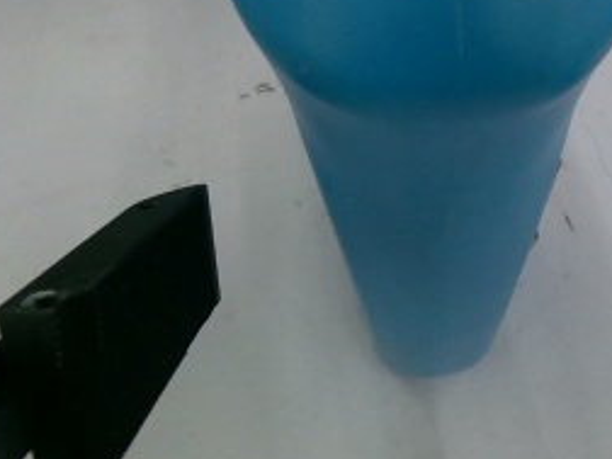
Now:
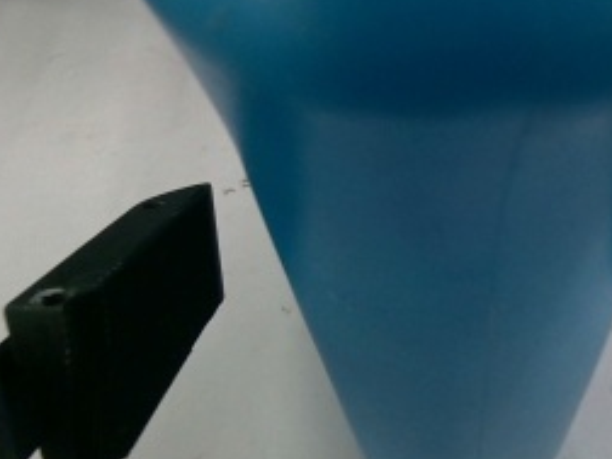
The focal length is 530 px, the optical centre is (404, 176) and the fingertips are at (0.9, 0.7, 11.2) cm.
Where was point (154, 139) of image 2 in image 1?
[172, 43]
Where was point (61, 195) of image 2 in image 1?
[92, 94]
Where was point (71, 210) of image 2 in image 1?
[102, 108]
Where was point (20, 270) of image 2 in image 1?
[64, 162]
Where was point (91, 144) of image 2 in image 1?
[113, 46]
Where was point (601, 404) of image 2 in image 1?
[554, 286]
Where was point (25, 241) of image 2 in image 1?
[65, 136]
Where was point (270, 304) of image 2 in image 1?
[286, 198]
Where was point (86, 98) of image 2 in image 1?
[104, 0]
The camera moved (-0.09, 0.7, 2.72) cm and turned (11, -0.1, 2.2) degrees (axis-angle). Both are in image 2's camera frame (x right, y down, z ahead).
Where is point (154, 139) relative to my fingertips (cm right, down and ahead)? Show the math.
Same point in image 1: (172, 43)
Lens distortion: small
Without the rotation = (172, 43) rotated by (-11, 0.1, -2.2) degrees = (177, 156)
Shift in x = 177 - 154 = 23 px
Pixels from centre = 177 - 404 = -227 px
Depth = (focal length * move right - pixels from centre * move ahead) / shift = (530 * (-0.09) - (-227) * 2.72) / 23 = (-47.7 - (-617.44)) / 23 = 569.74 / 23 = 24.8 cm
Right of the camera = (x - centre x) * depth / focal length = (154 - 404) * 24.8 / 530 = -11.7 cm
Down from the camera = (y - centre y) * depth / focal length = (139 - 176) * 24.8 / 530 = -1.7 cm
From the fingertips = (right, down, depth) - fingertips = (-11.7, -1.7, 24.8) - (0.9, 0.7, 11.2) = (-12.6, -2.4, 13.6) cm
If I closed now, would that point be between the fingertips? no
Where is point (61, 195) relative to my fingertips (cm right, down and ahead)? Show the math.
Same point in image 1: (92, 94)
Lens distortion: small
Without the rotation = (92, 94) rotated by (-11, 0.1, -2.2) degrees = (95, 208)
Shift in x = 95 - 61 = 34 px
Pixels from centre = 95 - 404 = -309 px
Depth = (focal length * move right - pixels from centre * move ahead) / shift = (530 * (-0.09) - (-309) * 2.72) / 34 = (-47.7 - (-840.48)) / 34 = 792.78 / 34 = 23.3 cm
Right of the camera = (x - centre x) * depth / focal length = (61 - 404) * 23.3 / 530 = -15.1 cm
Down from the camera = (y - centre y) * depth / focal length = (195 - 176) * 23.3 / 530 = 0.8 cm
From the fingertips = (right, down, depth) - fingertips = (-15.1, 0.8, 23.3) - (0.9, 0.7, 11.2) = (-16.0, 0.1, 12.1) cm
If I closed now, would that point be between the fingertips? no
